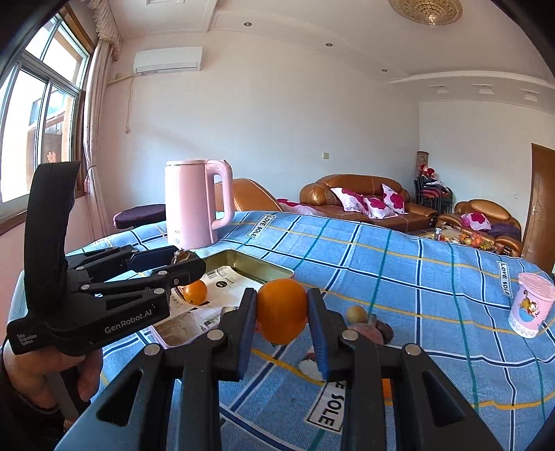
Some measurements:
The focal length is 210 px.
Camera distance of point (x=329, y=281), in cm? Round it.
36
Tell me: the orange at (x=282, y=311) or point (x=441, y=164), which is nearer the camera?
orange at (x=282, y=311)
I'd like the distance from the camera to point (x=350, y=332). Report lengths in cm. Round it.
8
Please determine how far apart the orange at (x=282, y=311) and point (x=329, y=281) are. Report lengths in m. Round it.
0.27
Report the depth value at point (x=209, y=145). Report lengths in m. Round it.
2.12
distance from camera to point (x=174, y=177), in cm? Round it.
44
